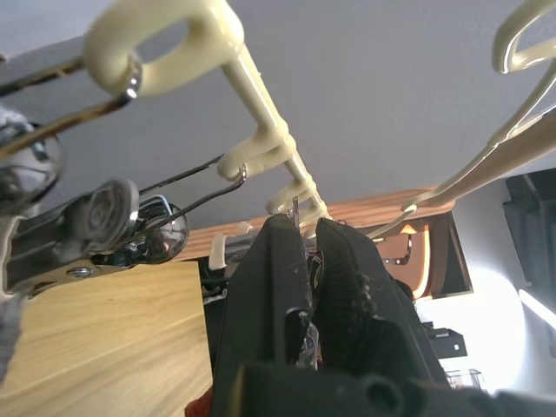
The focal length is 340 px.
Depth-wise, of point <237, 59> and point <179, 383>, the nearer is point <237, 59>.
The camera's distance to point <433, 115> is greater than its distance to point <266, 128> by 31.1 cm.
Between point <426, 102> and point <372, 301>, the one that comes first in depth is point <372, 301>.
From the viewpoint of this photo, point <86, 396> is 31.2 cm away.
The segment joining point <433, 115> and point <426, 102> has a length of 2.8 cm.
